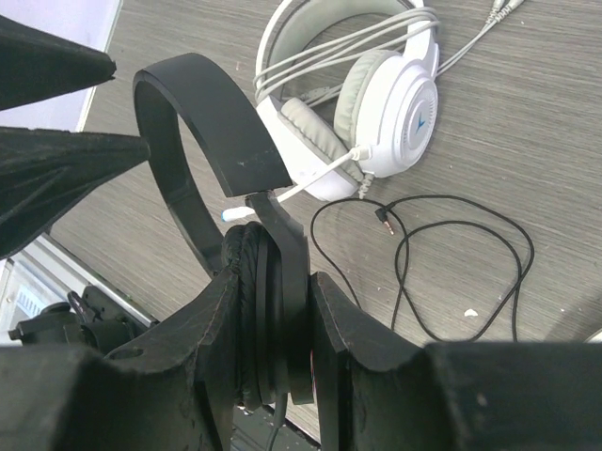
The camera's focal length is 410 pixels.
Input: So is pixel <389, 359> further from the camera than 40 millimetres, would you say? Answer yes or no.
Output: yes
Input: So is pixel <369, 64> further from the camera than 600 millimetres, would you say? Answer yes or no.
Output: no
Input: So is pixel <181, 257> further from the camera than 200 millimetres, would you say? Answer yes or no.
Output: yes
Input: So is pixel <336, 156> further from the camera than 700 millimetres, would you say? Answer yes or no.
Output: no
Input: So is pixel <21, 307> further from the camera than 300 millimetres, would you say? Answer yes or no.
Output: yes
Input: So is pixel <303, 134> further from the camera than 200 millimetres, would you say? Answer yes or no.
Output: yes
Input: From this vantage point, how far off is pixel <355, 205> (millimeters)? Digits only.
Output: 413
